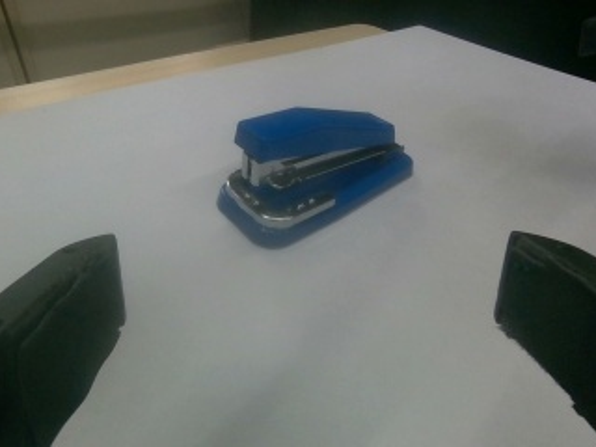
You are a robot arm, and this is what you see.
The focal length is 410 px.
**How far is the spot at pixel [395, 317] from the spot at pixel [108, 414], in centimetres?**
12.9 centimetres

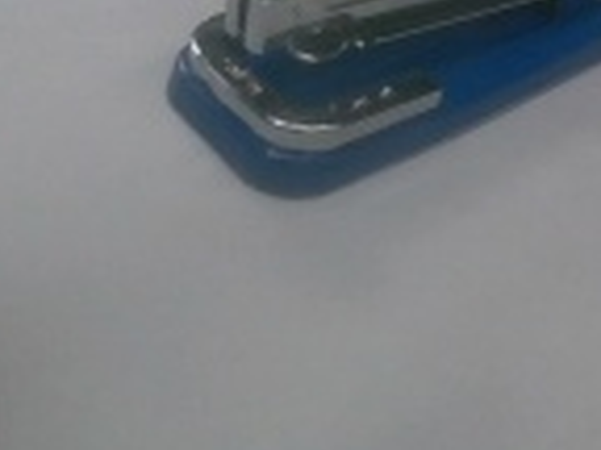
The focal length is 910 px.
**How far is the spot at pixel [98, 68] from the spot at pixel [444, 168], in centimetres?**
9.4 centimetres

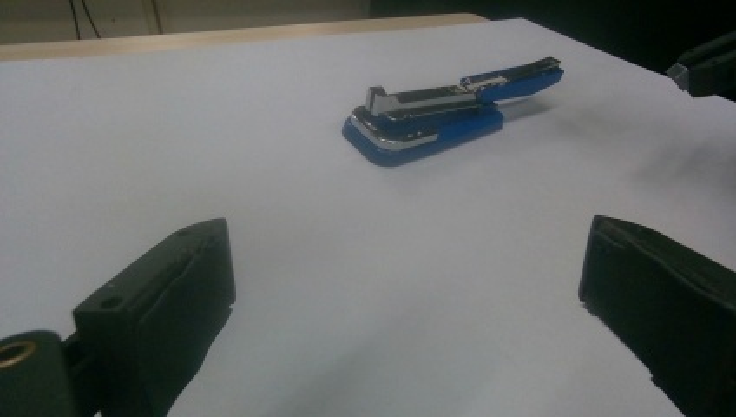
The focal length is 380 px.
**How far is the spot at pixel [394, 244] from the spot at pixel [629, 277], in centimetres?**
13.4 centimetres

